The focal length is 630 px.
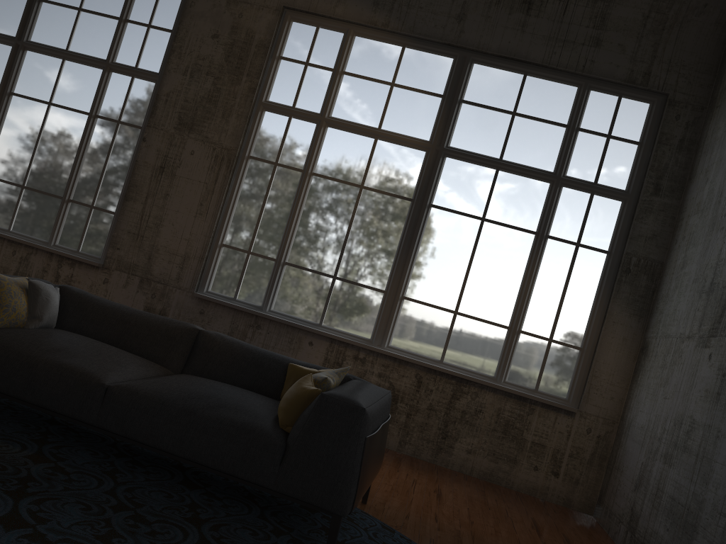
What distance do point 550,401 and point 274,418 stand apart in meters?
3.66

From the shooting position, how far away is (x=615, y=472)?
5.96 metres

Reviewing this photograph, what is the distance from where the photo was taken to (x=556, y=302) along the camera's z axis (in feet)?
21.4

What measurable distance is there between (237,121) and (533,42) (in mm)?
3328

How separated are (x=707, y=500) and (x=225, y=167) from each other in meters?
5.52

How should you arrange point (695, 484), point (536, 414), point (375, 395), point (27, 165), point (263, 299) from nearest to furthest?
1. point (375, 395)
2. point (695, 484)
3. point (536, 414)
4. point (263, 299)
5. point (27, 165)

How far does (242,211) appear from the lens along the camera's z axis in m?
7.03

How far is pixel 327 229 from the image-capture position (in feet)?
22.6

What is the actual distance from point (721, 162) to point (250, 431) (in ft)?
15.6

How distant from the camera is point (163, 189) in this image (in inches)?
280

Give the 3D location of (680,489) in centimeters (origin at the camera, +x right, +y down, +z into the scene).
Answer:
(226, 140, 447)

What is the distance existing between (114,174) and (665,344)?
20.0ft

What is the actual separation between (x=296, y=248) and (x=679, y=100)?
4.27m

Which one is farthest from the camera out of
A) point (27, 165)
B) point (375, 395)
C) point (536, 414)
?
point (27, 165)

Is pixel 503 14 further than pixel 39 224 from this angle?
No

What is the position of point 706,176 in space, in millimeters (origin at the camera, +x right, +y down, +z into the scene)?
(3192, -1075, 5840)

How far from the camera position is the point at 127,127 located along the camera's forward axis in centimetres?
729

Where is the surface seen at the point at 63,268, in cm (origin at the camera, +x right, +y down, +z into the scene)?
(-343, -28, 719)

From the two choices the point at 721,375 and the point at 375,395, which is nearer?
the point at 375,395

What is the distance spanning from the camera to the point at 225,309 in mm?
6903

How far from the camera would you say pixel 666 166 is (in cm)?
641

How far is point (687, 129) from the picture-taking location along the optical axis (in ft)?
21.0

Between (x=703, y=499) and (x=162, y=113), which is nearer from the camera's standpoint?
(x=703, y=499)
